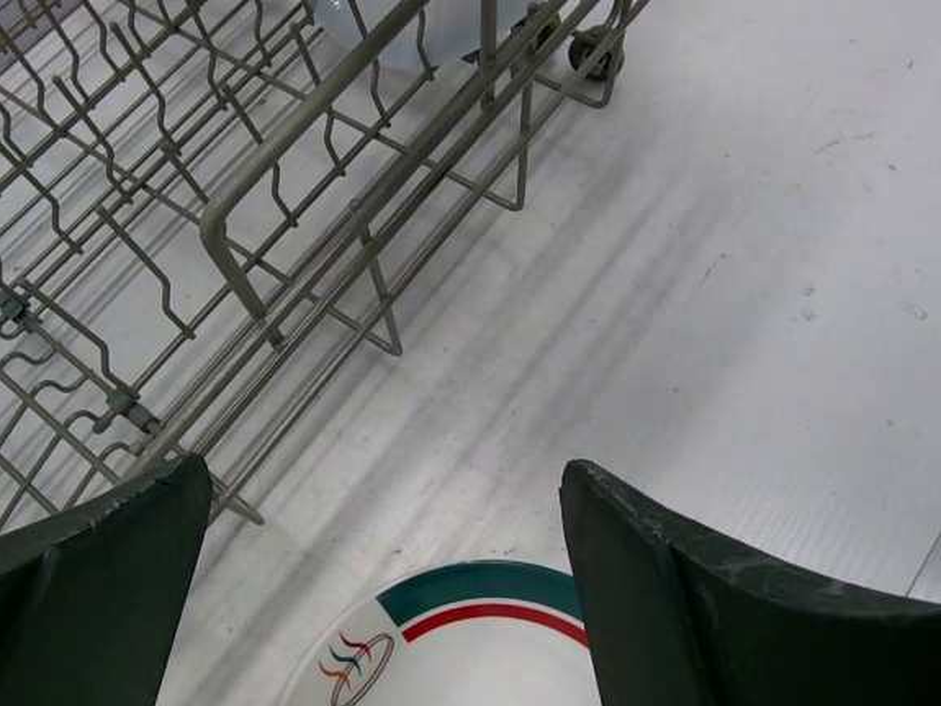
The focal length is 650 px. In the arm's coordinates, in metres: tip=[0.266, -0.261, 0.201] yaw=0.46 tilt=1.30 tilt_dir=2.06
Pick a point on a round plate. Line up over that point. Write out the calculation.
Round plate: at (450, 688)
Going straight down, the gripper lands at: (438, 579)
Error right in the image ~ 0.003 m
Error up in the image ~ -0.047 m
Image right, in the arm's axes = (cos(yaw), sin(yaw)) = (cos(0.46), sin(0.46)) = (0.896, 0.444)
Image up, in the arm's axes = (-sin(yaw), cos(yaw)) = (-0.444, 0.896)
Move = error right * image right + error up * image up = 0.003 * (0.896, 0.444) + (-0.047) * (-0.444, 0.896) = (0.024, -0.041) m
New position = tip + move = (0.266, -0.261) + (0.024, -0.041) = (0.290, -0.302) m
Distance to move = sqrt(0.024**2 + (-0.041)**2) = 0.048 m
Lined up before moving (within 0.02 m)? 0.048 >= 0.02, so no
